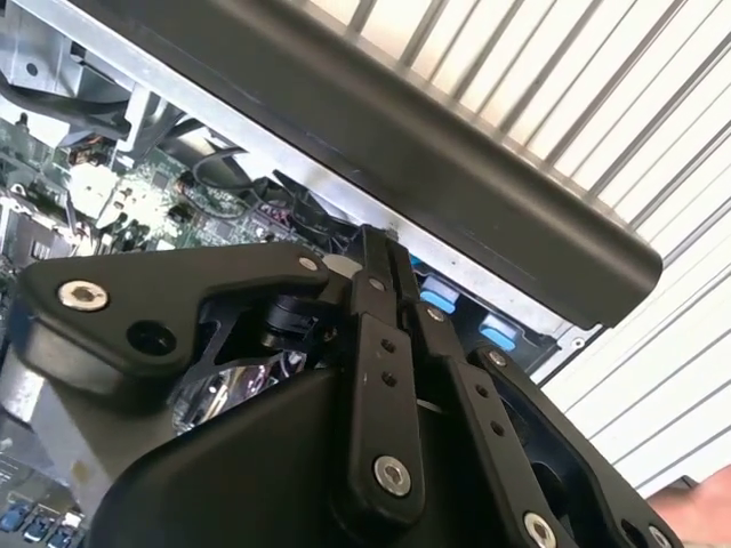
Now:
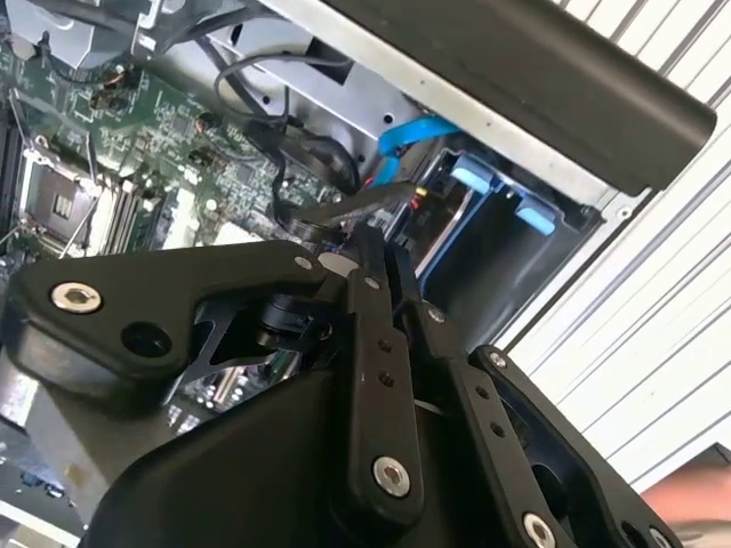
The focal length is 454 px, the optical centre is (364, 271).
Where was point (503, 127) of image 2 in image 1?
[467, 266]
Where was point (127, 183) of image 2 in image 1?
[106, 236]
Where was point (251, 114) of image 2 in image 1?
[232, 178]
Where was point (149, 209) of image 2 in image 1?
hidden
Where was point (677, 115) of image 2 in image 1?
[627, 264]
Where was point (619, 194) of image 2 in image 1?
[573, 327]
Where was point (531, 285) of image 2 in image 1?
hidden
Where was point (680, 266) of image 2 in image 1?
[641, 327]
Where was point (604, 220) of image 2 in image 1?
[560, 348]
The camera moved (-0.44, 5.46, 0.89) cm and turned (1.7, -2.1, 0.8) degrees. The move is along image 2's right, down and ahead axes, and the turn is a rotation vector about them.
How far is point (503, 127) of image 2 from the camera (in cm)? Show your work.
In image 1: (467, 266)
Lens distortion: small
Without the rotation = (467, 266) rotated by (-1.7, 2.1, -0.8) degrees = (485, 278)
Shift in y = 278 - 127 = 151 px
Pixels from centre = 278 - 271 = 7 px
Depth = (focal length * move down - pixels from centre * move ahead) / shift = (454 * 5.46 - 7 * 0.89) / 151 = (2478.84 - 6.23) / 151 = 2472.61 / 151 = 16.4 cm
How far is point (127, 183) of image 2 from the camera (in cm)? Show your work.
In image 1: (106, 236)
Lens distortion: small
Without the rotation = (106, 236) rotated by (-1.7, 2.1, -0.8) degrees = (128, 253)
Shift in y = 253 - 183 = 70 px
Pixels from centre = 253 - 271 = -18 px
Depth = (focal length * move down - pixels from centre * move ahead) / shift = (454 * 5.46 - (-18) * 0.89) / 70 = (2478.84 - (-16.02)) / 70 = 2494.86 / 70 = 35.6 cm
